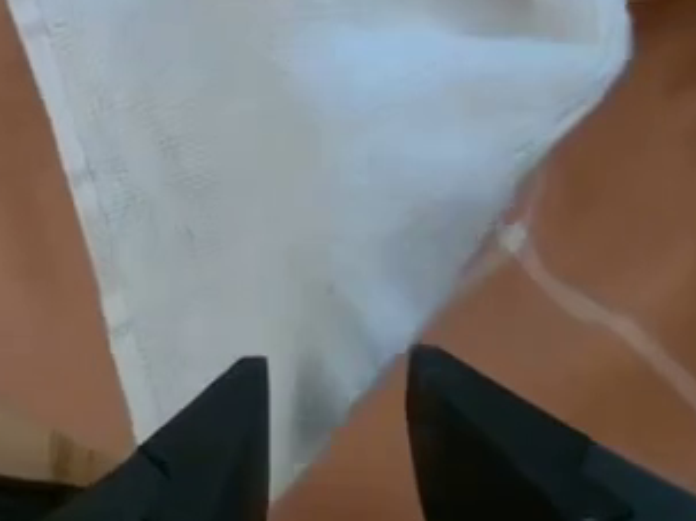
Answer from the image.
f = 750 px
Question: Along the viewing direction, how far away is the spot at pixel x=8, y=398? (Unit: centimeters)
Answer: Around 24.5 cm.

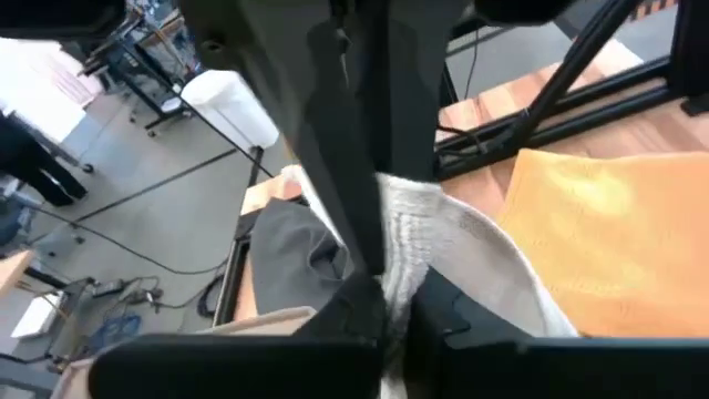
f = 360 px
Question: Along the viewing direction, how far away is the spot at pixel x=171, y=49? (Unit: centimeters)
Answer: Around 377.6 cm.

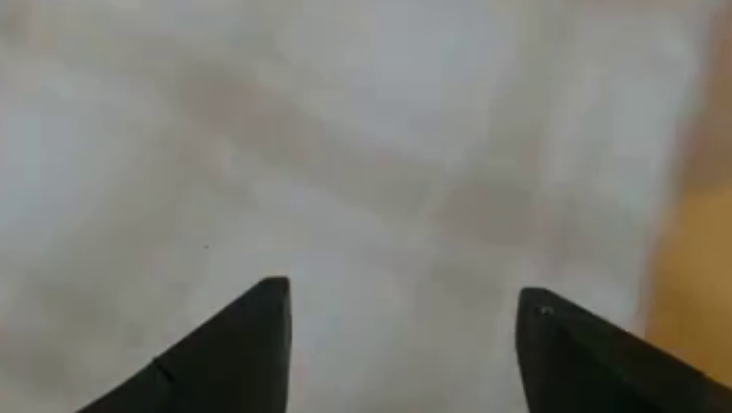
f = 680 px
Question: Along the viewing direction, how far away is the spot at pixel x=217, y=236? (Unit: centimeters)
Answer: Around 17.7 cm.

